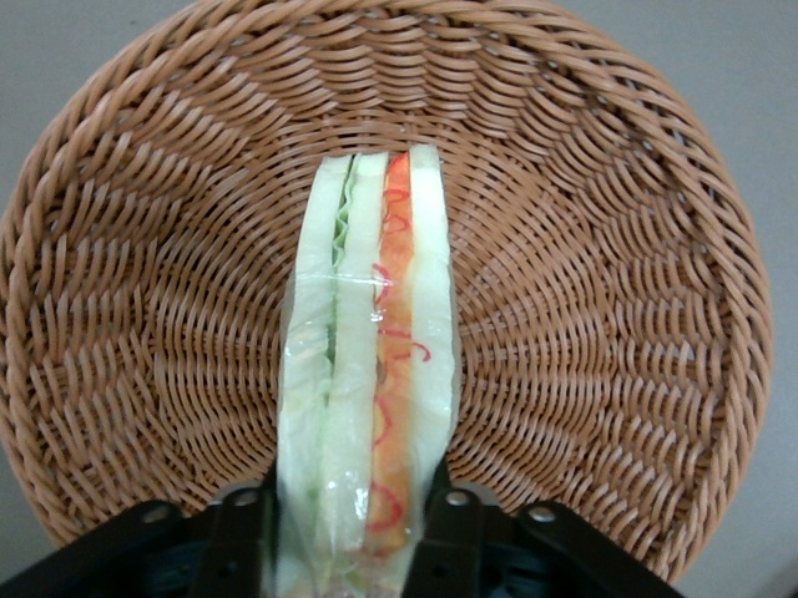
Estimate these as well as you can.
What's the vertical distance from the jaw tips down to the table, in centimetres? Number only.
8
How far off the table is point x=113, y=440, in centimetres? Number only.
3
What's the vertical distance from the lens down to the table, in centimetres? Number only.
23
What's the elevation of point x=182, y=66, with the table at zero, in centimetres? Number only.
5
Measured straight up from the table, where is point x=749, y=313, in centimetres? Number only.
6
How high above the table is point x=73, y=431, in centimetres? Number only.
4
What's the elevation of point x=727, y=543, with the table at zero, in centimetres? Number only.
0
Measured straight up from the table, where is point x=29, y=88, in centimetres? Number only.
0
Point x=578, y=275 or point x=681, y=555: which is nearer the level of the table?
point x=578, y=275
